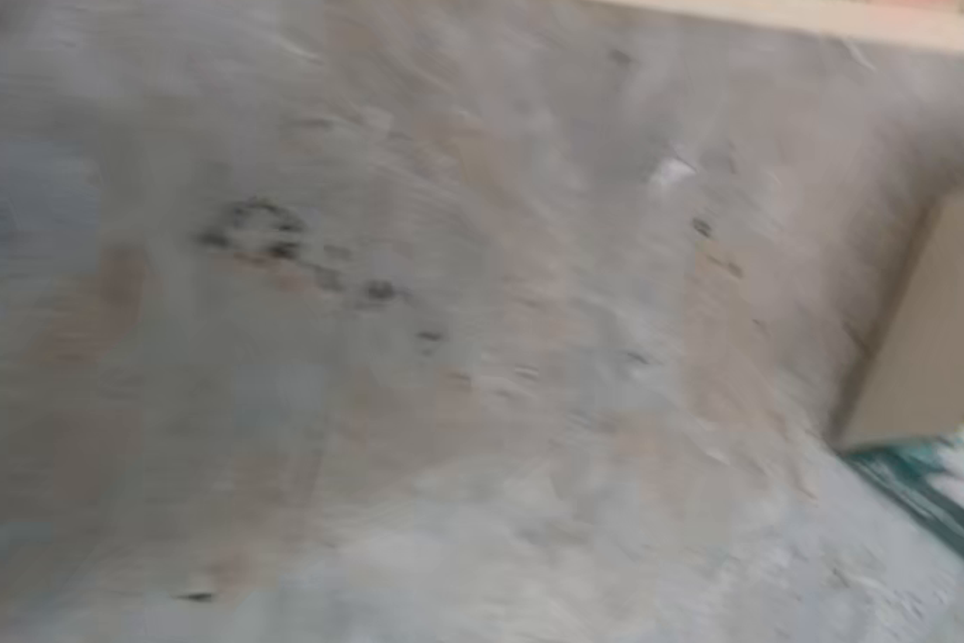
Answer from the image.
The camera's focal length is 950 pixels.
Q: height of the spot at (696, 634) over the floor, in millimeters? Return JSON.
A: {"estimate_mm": 0}
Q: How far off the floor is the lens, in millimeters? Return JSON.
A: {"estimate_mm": 230}
